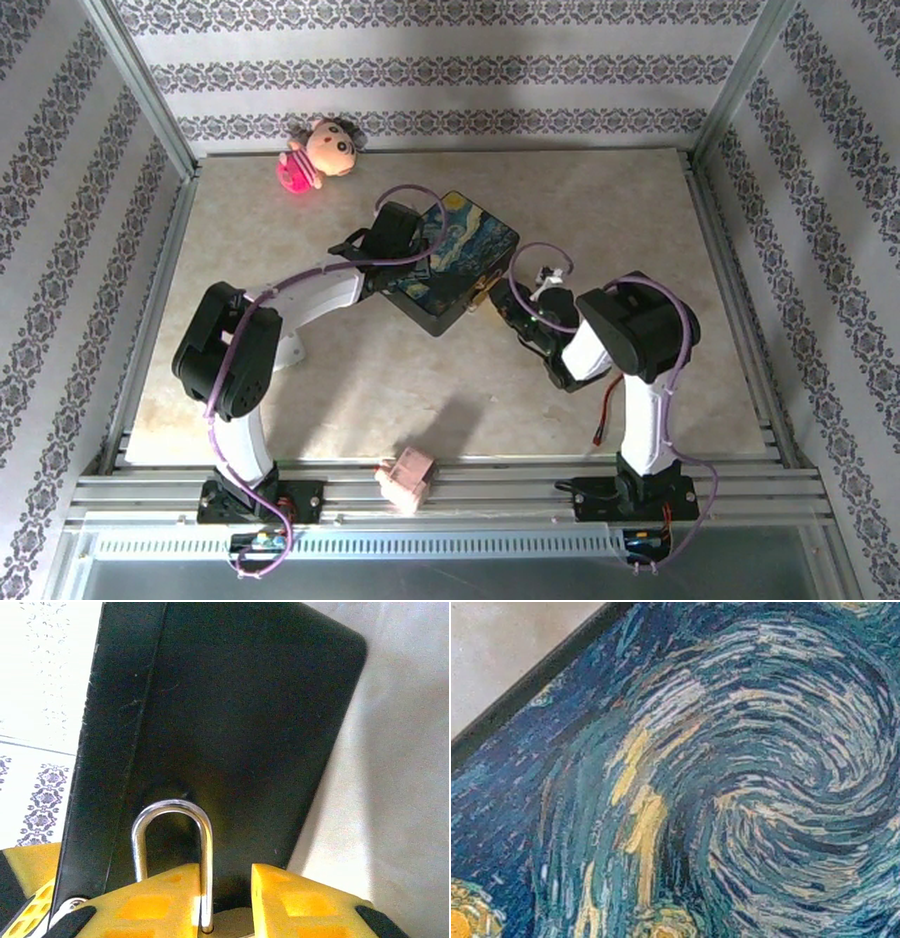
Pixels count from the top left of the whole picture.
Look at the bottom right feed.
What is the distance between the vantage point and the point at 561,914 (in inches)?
3.63

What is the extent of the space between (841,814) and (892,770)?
1.7 cm

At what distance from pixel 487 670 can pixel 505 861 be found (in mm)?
112

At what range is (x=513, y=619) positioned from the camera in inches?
7.74

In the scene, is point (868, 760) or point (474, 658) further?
point (474, 658)

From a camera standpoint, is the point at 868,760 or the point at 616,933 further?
the point at 868,760

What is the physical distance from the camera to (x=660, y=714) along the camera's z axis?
0.354ft

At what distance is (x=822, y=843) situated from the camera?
107mm

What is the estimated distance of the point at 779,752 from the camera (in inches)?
4.34

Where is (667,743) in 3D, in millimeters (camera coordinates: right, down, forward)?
(-1, -5, 106)

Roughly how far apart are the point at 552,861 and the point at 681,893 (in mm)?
24

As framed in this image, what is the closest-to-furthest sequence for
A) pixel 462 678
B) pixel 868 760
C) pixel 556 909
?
1. pixel 556 909
2. pixel 868 760
3. pixel 462 678

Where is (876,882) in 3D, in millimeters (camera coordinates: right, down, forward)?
(41, 23, 107)

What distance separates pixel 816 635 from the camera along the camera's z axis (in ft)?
0.399

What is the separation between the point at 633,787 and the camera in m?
0.102

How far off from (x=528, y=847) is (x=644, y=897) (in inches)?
0.86

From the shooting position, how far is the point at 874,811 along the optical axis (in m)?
0.112
